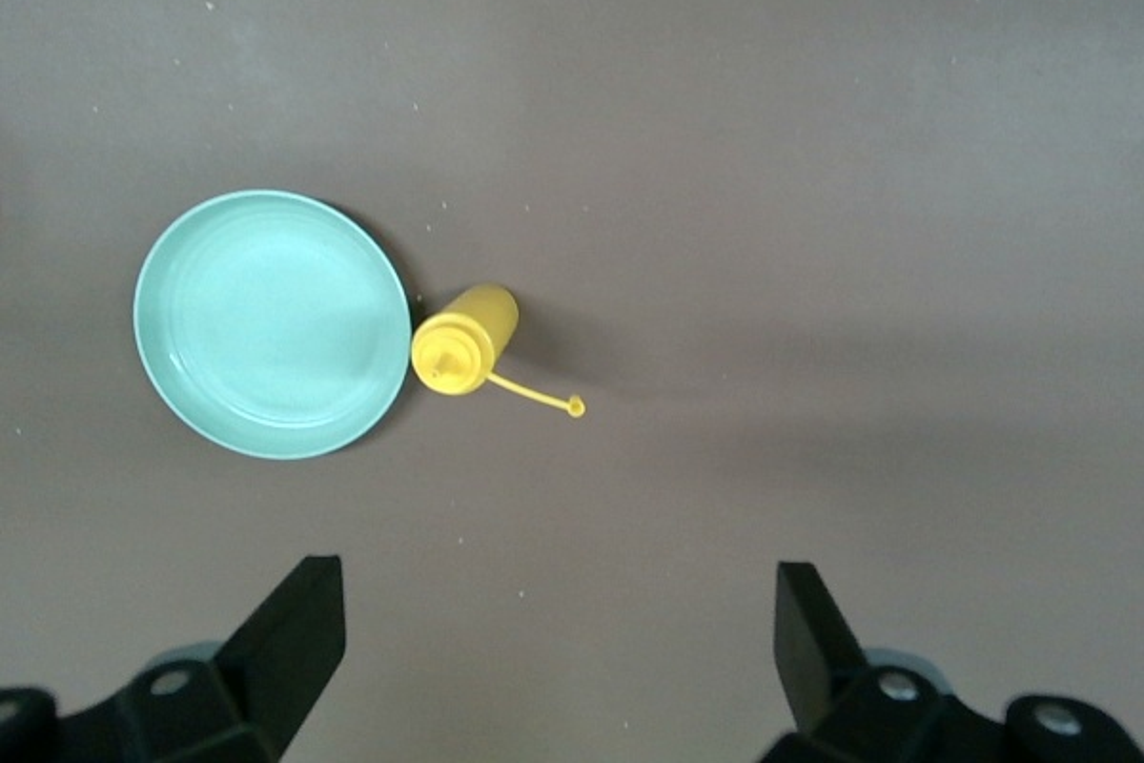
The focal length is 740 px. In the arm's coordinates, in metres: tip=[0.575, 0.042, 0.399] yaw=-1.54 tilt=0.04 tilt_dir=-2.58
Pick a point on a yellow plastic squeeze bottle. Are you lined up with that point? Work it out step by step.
Yellow plastic squeeze bottle: at (460, 344)
Spot straight below the gripper: (584, 308)
Error right in the image ≈ -0.068 m
Error up in the image ≈ 0.002 m
Image right, in the arm's axes = (cos(yaw), sin(yaw)) = (cos(-1.54), sin(-1.54)) = (0.031, -1.000)
Image up, in the arm's axes = (-sin(yaw), cos(yaw)) = (1.000, 0.031)
Move = error right · image right + error up · image up = -0.068 · (0.031, -1.000) + 0.002 · (1.000, 0.031) = (0.000, 0.068) m
New position = tip + move = (0.575, 0.042) + (0.000, 0.068) = (0.575, 0.110) m
Distance to move = √(0.000² + 0.068²) = 0.068 m
Lined up (within 0.02 m)? 0.068 ≥ 0.02, so no
